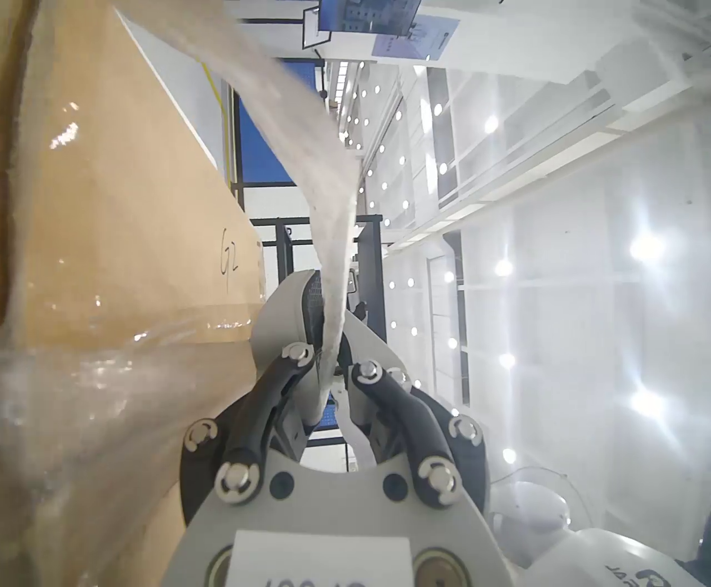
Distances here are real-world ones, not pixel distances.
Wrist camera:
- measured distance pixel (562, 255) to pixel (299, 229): 13 feet
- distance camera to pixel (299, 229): 10 feet
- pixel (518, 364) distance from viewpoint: 15 feet
